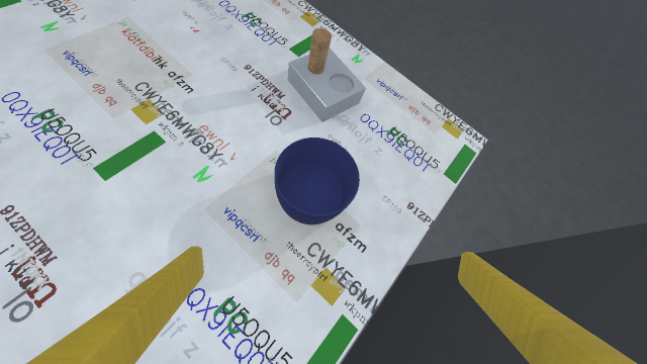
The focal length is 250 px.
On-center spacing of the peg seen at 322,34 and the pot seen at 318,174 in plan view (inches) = 7.7 inches
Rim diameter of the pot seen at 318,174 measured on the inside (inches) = 3.8 inches
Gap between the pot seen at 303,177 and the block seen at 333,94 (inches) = 2.8 inches
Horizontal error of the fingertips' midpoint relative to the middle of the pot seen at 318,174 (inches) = 4.5 inches
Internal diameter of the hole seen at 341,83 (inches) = 1.6 inches
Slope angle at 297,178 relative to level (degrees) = 0 deg
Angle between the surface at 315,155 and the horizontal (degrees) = 84 deg
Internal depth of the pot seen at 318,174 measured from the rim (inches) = 2.3 inches
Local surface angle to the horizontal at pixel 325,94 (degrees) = 1 deg
